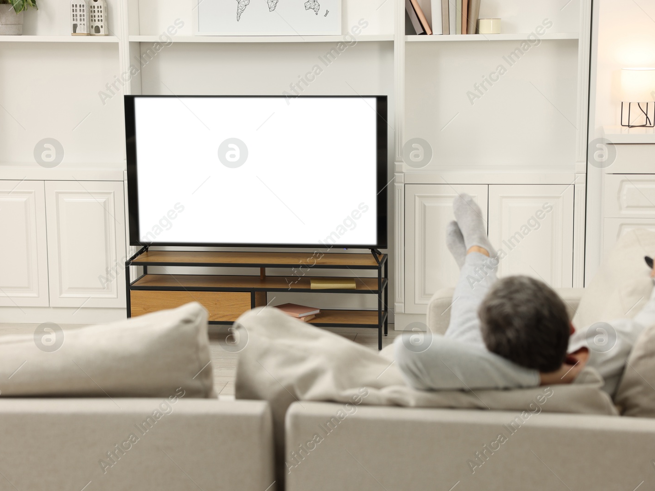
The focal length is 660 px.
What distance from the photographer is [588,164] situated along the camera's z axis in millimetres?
3326

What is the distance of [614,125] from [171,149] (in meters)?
2.34

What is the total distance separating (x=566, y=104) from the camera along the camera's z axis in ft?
11.8

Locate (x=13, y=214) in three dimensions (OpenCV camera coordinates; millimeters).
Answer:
(-1726, -172, 3620)

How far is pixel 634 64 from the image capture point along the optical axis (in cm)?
349

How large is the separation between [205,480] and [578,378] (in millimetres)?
683

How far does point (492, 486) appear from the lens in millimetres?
1102

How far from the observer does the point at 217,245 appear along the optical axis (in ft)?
11.3

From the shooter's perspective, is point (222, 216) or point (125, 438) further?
point (222, 216)

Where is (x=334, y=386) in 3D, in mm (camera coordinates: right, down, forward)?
(13, 247, 1153)

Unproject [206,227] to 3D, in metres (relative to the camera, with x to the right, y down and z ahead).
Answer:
(-0.64, -0.09, 3.48)

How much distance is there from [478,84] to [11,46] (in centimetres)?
263

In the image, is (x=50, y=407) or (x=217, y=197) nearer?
(x=50, y=407)

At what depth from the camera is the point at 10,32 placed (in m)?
3.60

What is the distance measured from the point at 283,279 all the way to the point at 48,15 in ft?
6.54

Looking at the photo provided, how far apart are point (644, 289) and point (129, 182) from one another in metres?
2.60

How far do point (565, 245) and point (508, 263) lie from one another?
0.97 feet

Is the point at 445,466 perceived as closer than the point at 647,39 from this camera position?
Yes

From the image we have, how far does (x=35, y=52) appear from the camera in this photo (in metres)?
3.75

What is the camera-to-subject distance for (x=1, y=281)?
3.70 meters

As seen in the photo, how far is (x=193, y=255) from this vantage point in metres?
3.58
